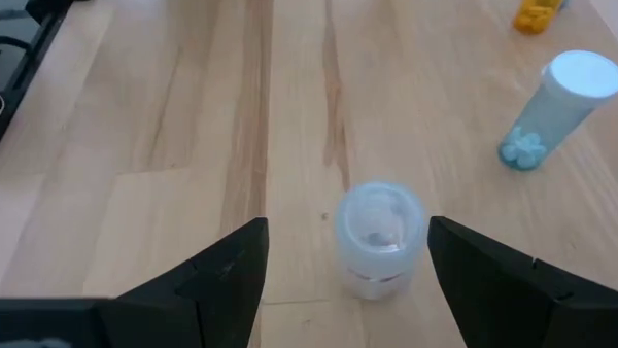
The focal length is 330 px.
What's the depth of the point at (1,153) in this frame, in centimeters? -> around 22.0 cm
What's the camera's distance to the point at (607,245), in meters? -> around 0.155 m
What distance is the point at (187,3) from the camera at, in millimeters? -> around 283 mm
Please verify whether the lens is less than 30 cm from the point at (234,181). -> yes
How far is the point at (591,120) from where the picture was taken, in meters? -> around 0.189 m
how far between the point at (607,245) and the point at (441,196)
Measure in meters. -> around 0.078 m
